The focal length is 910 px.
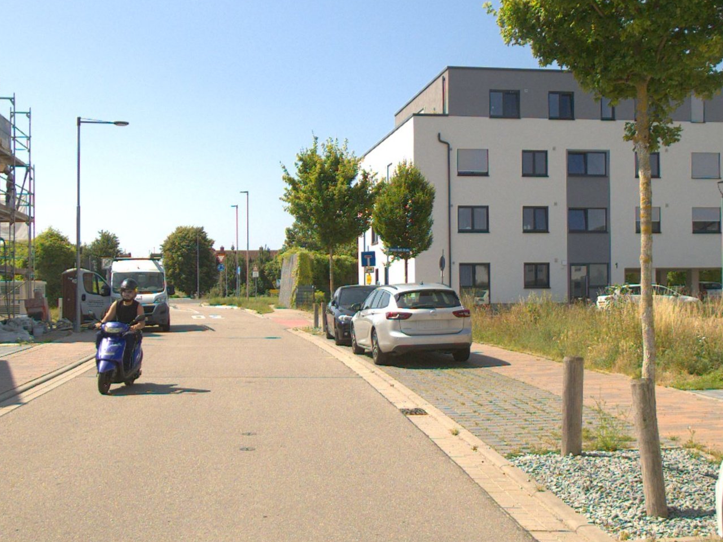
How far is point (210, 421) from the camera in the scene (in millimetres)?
10328

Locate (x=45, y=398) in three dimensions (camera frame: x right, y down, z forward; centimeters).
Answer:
(-431, 166, 1230)

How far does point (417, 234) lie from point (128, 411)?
28465 mm

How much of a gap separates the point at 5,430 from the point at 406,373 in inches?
301

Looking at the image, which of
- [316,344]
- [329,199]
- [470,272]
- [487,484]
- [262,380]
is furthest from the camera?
[470,272]

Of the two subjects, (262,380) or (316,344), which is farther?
(316,344)

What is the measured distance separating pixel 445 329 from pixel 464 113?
3258cm

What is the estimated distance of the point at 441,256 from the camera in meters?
47.5

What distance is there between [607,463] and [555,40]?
3329 mm

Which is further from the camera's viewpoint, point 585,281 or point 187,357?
point 585,281

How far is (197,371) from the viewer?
16.2 metres

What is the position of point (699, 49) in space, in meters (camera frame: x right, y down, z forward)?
(2.50, -1.56, 6.85)

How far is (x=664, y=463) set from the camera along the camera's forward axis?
23.5ft

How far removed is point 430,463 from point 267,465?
144 cm

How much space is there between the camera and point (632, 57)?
7040 millimetres

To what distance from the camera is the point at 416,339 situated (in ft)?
54.5

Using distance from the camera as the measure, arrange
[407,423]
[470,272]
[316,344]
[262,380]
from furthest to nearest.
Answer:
[470,272] > [316,344] > [262,380] > [407,423]

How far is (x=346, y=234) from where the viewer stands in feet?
101

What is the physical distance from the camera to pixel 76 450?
27.7 ft

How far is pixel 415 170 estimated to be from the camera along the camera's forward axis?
47385 mm

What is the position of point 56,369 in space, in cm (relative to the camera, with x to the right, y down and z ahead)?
(-546, 167, 1614)

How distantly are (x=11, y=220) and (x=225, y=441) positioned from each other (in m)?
29.0

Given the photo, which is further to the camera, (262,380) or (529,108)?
(529,108)
